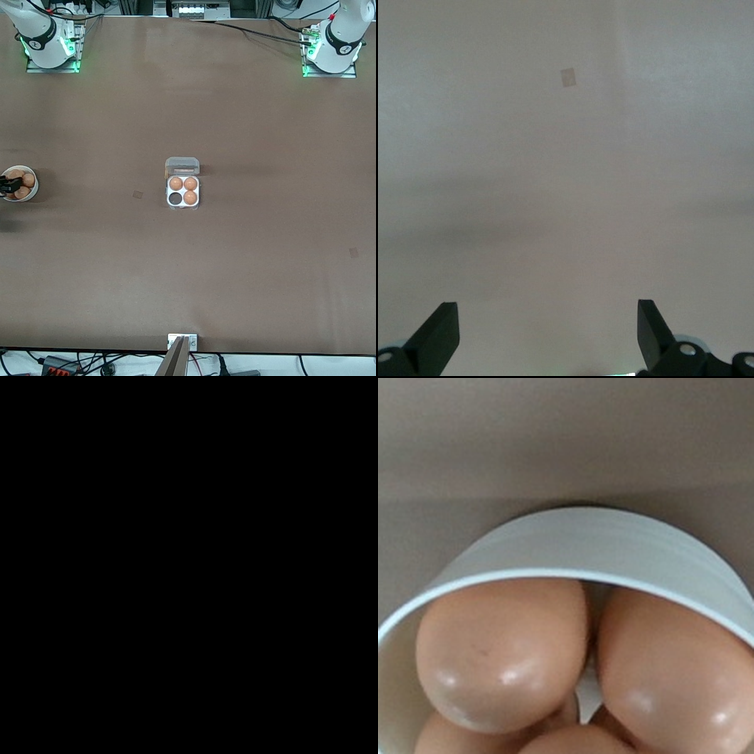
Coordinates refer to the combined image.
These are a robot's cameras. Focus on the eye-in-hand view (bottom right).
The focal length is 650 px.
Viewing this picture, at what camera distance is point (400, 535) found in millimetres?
192

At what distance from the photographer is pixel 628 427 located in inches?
6.30

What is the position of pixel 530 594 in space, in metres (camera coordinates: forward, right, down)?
(0.146, -0.008, 0.006)

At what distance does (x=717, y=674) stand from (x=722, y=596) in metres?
0.019

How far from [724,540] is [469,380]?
0.077m

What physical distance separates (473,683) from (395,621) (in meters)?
0.024

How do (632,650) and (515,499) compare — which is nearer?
(632,650)

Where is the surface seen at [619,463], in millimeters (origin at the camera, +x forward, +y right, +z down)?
(166, 14, -26)

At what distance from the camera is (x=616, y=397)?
0.513 ft

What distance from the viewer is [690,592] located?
13.6 cm

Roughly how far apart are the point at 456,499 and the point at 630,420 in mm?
53

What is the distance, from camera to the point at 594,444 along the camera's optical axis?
0.539 feet

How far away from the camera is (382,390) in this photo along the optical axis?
166mm

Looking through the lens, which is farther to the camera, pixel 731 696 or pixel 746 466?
pixel 746 466

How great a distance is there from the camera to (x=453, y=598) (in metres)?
0.145

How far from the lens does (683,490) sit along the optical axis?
0.167m

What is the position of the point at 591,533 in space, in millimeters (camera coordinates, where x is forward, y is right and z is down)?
(153, 6, -7)

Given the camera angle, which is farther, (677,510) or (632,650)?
(677,510)

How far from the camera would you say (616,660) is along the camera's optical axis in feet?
0.492

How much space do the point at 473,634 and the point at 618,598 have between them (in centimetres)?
3.7

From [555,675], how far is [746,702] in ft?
0.142
